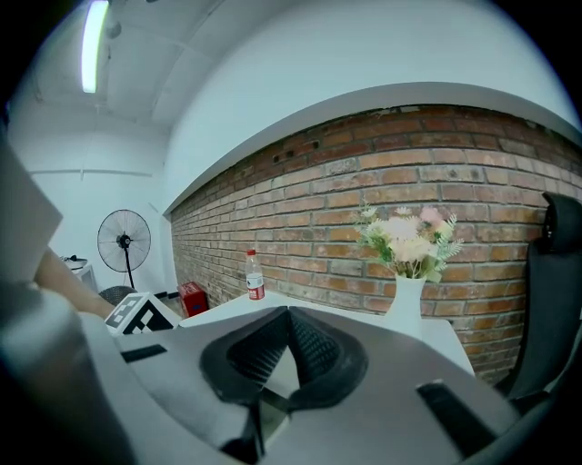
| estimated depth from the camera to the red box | 0.973m |
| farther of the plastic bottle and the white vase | The plastic bottle |
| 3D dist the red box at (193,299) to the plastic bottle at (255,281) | 0.951m |
